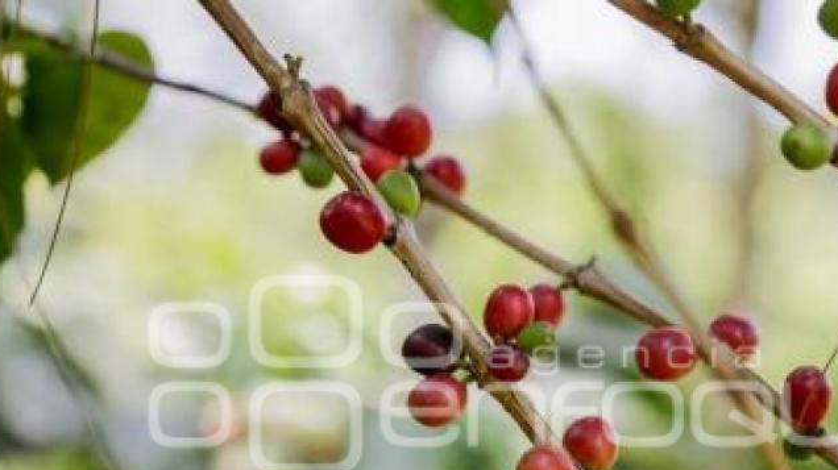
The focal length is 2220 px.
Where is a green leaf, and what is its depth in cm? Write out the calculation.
Pixel: (65, 103)
Endpoints: (32, 153), (141, 40)
Size in the image = √((141 − 32)² + (153 − 40)²) = 157 px
Actual size ≈ 4.3 cm
Depth = focal length × actual size ÷ size in the image = 2220 × 4.3 ÷ 157 = 60.8 cm
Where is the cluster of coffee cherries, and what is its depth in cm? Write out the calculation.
Pixel: (376, 162)
Endpoints: (257, 115), (460, 194)
Size in the image = √((460 − 257)² + (194 − 115)²) = 218 px
Actual size ≈ 5.0 cm
Depth = focal length × actual size ÷ size in the image = 2220 × 5.0 ÷ 218 = 50.9 cm
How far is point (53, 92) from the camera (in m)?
0.616
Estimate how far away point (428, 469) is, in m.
0.863
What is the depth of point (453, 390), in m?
0.447
